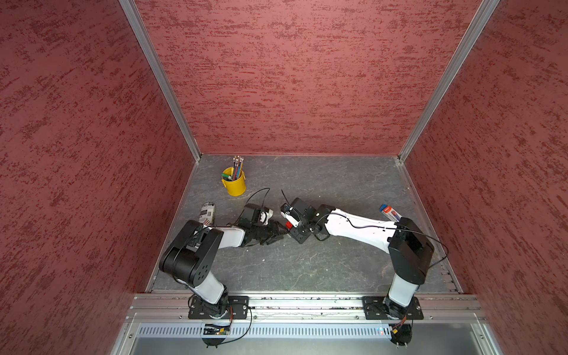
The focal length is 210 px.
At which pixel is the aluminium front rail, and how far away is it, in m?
(297, 306), 0.768 m
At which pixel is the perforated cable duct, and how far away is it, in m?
(237, 331), 0.717 m
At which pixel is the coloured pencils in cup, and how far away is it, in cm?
(238, 161), 97.0 cm
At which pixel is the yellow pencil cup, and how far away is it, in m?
(235, 187), 1.010 m
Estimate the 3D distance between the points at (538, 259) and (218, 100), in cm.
124.0
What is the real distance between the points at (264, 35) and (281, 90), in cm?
22.0
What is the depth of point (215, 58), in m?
0.848
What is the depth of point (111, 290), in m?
0.671
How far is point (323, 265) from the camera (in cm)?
85.2
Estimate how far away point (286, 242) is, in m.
0.913
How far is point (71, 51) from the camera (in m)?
0.546
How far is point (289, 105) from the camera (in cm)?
100.8
